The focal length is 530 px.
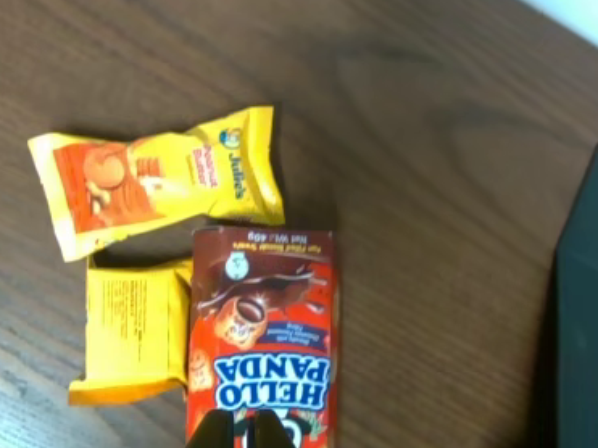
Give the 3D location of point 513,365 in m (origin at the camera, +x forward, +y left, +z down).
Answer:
(0.337, -0.132, 0.088)

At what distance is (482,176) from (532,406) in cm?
14.7

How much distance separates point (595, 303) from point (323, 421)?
190 mm

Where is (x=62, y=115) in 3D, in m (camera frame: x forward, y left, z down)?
(0.279, 0.131, -0.060)

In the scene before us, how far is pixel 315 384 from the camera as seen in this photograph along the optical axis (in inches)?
10.26

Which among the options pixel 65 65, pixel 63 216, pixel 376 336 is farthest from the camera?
pixel 376 336

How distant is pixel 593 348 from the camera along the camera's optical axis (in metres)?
0.316

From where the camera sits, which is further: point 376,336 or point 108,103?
point 376,336

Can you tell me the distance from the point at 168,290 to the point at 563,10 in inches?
12.47

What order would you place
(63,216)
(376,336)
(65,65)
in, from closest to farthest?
1. (63,216)
2. (65,65)
3. (376,336)

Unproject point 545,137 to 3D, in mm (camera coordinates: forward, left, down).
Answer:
(359, -157, -55)

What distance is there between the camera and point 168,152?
26.5cm

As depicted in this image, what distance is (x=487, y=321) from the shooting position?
1.100 ft

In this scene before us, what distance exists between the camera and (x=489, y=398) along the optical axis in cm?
33.0

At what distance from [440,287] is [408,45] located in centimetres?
15.0

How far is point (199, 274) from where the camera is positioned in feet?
0.858

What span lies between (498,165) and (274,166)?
14.5cm

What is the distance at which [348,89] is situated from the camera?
32.6 centimetres

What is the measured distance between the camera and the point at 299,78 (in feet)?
1.043

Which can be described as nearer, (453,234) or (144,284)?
(144,284)

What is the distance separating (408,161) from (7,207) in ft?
0.767

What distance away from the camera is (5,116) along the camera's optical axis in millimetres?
271

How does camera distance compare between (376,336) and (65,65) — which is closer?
(65,65)
